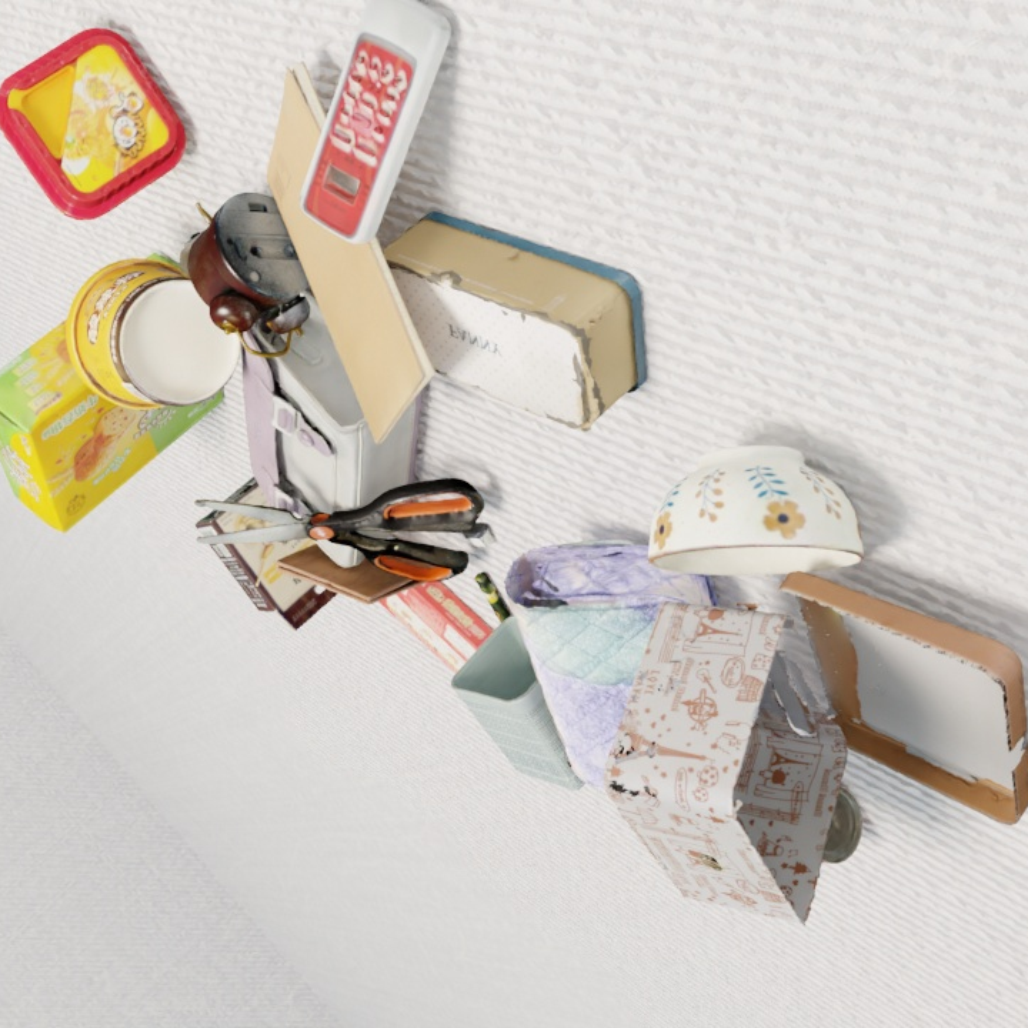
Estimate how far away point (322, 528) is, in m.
1.002
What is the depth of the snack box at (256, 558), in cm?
119.1
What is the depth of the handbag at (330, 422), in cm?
103.5
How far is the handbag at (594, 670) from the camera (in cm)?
91.0
